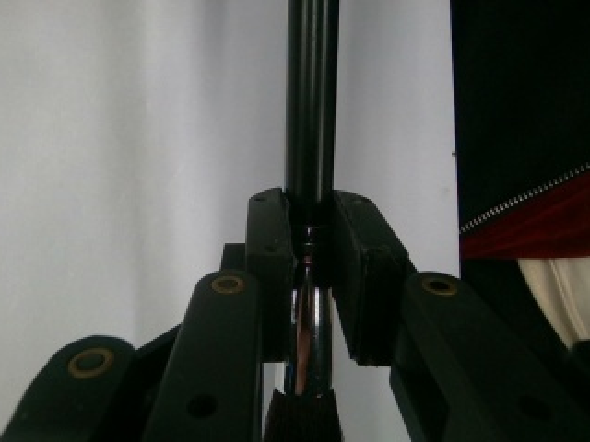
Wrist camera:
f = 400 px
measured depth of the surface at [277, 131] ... 18 cm
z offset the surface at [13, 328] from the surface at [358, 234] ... 6 cm
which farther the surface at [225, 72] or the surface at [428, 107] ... the surface at [428, 107]
